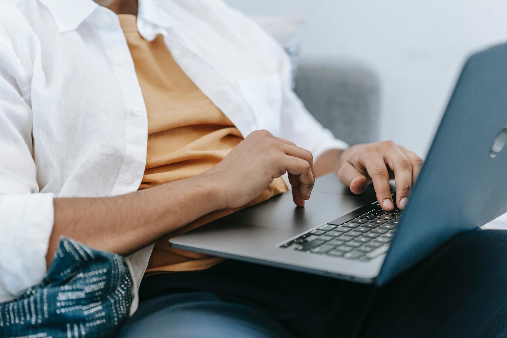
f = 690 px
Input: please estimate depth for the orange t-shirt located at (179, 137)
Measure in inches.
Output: ~47.6 inches
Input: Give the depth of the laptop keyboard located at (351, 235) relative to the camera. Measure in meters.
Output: ~0.948 meters
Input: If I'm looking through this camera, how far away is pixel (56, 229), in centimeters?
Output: ~93.6 centimeters
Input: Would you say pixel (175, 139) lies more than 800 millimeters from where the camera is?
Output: yes
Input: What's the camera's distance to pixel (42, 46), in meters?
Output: ~1.151 meters
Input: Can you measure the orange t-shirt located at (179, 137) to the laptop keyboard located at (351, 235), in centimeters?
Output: ~40.2 centimeters
